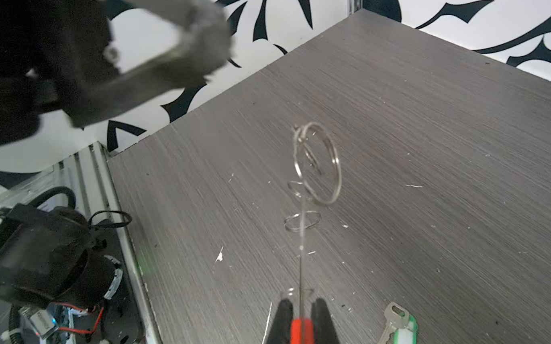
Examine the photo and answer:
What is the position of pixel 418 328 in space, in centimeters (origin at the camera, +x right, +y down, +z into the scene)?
(15.6, 15.8, 28.5)

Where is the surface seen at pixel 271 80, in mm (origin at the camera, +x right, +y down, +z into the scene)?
(-8, -192, 601)

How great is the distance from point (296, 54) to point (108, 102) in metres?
0.600

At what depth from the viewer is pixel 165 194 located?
48.0 centimetres

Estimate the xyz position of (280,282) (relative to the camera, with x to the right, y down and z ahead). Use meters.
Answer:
(0.007, 0.131, 0.349)

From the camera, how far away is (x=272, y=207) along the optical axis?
41.5cm

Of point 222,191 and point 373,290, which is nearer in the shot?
point 373,290

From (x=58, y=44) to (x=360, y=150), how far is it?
0.399 meters

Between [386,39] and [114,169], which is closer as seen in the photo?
[114,169]

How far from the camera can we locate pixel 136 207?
47.8 cm

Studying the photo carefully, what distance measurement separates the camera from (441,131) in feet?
1.376

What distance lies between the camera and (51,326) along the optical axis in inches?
14.00

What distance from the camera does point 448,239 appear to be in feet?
1.068

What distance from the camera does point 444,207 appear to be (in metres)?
0.349

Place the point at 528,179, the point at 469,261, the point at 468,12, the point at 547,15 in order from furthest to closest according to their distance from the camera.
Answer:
the point at 468,12 > the point at 547,15 > the point at 528,179 > the point at 469,261

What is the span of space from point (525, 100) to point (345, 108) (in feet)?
1.007

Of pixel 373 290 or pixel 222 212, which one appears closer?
pixel 373 290

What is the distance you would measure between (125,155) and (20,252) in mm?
296

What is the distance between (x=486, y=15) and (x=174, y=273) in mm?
704

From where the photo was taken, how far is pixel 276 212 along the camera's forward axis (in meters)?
0.408

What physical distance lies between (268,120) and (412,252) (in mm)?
332

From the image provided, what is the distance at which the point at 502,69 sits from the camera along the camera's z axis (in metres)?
0.468

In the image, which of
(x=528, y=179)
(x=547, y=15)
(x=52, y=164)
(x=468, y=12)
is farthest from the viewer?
(x=52, y=164)
